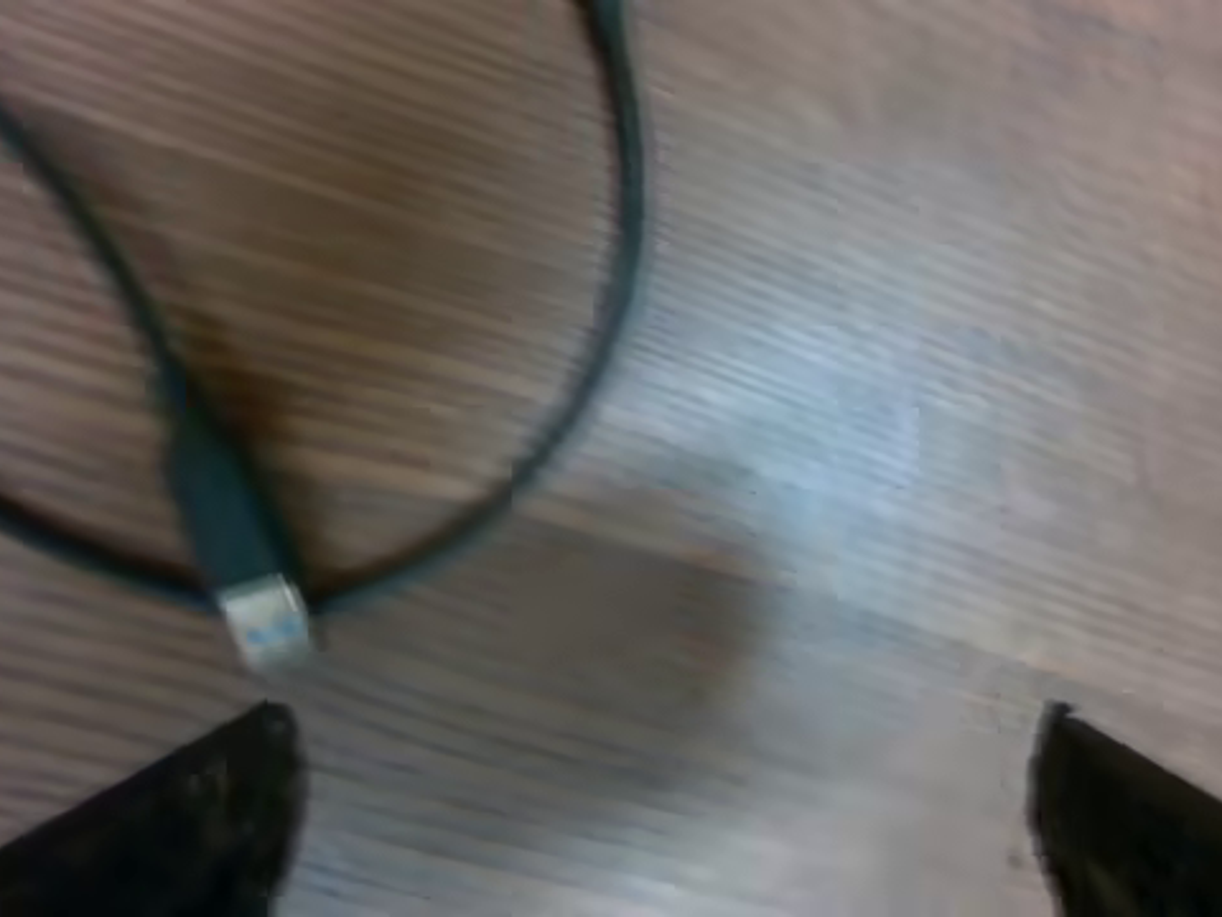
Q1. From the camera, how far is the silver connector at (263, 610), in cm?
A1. 13.8 cm

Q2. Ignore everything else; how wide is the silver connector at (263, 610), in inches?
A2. 0.5 in

